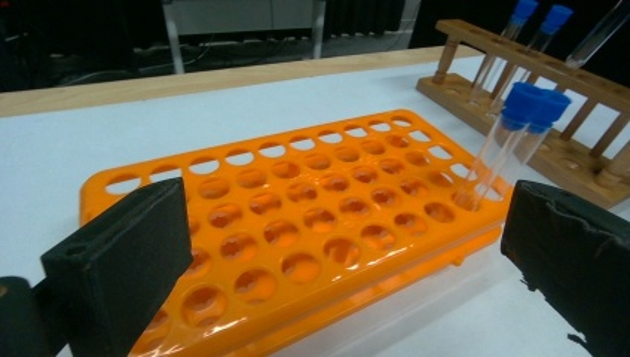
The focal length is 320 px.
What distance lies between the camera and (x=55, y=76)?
5.146 ft

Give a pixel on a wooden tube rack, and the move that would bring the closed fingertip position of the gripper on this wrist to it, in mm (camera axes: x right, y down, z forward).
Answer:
(581, 82), offset (211, -87, 151)

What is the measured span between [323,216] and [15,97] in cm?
39.4

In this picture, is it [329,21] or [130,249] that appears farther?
[329,21]

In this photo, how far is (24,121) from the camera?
0.960 ft

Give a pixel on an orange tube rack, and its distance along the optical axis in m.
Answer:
(297, 216), 0.175 m

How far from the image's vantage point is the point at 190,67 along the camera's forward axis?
5.813 ft

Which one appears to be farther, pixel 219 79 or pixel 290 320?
pixel 219 79

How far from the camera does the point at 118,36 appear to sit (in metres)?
1.364

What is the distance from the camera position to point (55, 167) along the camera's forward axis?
0.830ft

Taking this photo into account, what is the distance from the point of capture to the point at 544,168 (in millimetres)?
303

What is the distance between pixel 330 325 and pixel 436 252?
0.227ft

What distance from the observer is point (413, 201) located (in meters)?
0.192

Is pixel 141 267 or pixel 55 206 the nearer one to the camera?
pixel 141 267

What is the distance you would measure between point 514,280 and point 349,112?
0.740 ft

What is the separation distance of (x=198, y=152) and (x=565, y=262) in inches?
7.53

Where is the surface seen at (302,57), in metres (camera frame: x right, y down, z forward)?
(-0.080, -0.772, 2.041)

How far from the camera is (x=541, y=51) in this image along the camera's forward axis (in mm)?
306

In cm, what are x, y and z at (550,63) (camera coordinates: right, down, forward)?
(21.7, -10.7, 29.5)
